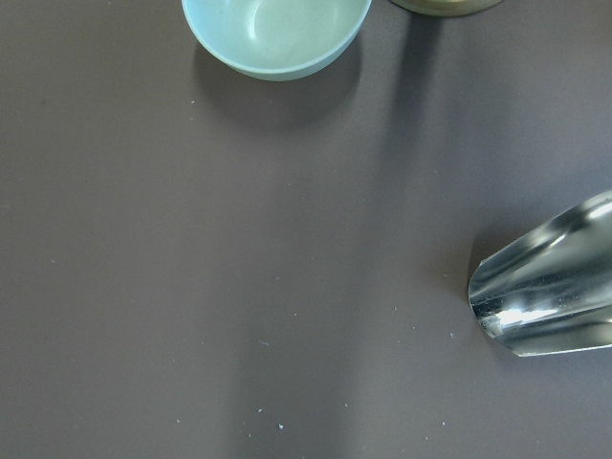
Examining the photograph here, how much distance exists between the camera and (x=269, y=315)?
0.340 m

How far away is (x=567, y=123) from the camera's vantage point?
12.91 inches

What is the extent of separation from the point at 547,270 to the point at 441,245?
7.3 centimetres

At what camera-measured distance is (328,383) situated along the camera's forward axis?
13.03 inches

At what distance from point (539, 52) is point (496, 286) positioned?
181mm

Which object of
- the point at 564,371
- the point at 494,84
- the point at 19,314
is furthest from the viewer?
the point at 19,314

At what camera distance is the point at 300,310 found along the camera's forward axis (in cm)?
33.8

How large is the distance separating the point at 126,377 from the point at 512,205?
0.323m

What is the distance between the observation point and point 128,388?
0.346 m

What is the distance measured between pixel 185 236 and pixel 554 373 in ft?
0.959

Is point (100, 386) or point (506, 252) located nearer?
point (506, 252)

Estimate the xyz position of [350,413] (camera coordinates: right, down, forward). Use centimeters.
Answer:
(3.2, 13.7, 32.8)

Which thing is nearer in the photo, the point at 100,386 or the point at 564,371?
the point at 564,371

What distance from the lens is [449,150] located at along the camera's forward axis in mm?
335

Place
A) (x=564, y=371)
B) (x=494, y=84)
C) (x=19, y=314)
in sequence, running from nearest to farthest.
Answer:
(x=564, y=371)
(x=494, y=84)
(x=19, y=314)

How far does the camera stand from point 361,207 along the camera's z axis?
339mm

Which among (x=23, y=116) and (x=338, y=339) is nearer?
(x=338, y=339)

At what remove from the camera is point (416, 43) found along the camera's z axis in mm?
345

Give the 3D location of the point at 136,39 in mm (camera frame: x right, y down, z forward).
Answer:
(-143, -158, 370)

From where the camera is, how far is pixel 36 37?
380 mm

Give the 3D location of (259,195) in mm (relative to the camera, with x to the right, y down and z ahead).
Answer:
(-38, -26, 348)

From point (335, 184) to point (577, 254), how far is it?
0.581ft

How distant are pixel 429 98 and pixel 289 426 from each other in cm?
27.1
